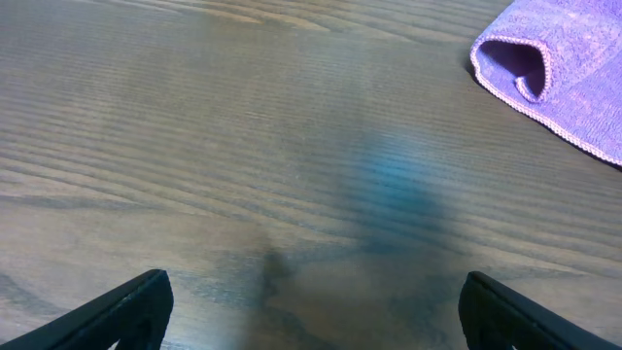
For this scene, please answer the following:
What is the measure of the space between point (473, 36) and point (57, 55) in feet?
1.150

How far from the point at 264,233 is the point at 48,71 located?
22.3 centimetres

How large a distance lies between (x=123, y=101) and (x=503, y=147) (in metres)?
0.278

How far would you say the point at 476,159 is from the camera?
0.706 feet

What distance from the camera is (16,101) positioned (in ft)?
0.761

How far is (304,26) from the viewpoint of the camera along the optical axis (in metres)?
0.276

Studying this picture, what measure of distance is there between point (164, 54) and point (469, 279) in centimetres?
26.9

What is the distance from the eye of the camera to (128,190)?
0.658 feet

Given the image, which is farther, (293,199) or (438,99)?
(438,99)

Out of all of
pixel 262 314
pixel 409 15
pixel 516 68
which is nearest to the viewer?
pixel 262 314

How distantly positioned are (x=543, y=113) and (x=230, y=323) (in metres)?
0.255

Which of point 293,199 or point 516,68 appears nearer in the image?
point 293,199

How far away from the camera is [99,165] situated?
0.682 feet

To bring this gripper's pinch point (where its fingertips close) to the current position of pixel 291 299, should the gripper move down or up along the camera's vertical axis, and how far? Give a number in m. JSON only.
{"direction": "down", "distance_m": 0.034}

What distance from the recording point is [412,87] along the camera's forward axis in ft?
0.802

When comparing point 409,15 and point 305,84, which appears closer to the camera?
point 305,84

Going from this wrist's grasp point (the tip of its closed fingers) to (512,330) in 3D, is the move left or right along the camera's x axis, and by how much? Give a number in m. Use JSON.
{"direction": "right", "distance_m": 0.046}

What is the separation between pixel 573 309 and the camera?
0.560 feet

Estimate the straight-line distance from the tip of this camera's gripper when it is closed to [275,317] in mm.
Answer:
86

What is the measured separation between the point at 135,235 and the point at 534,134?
276mm

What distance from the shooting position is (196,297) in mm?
171

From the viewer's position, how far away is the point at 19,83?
240mm

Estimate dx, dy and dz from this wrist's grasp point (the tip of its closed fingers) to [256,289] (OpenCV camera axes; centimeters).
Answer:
(-3.1, 2.9, 7.9)

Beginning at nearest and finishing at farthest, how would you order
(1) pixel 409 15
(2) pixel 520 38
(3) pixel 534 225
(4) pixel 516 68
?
(3) pixel 534 225 → (2) pixel 520 38 → (4) pixel 516 68 → (1) pixel 409 15

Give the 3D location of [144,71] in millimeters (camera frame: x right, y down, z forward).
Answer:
(-134, -83, 248)

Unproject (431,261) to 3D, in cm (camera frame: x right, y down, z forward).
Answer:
(6.9, 4.9, 18.2)

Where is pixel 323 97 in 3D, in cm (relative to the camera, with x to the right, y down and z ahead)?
(0.7, -5.9, 23.9)
